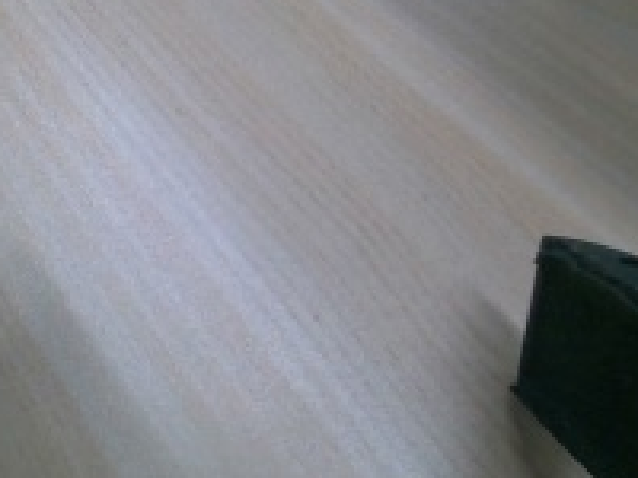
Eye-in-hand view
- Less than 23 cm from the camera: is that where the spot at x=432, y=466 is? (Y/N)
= Y
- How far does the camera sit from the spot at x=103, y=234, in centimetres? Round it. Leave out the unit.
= 11
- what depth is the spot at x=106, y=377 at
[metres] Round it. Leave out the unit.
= 0.10
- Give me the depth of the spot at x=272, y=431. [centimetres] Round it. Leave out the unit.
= 10
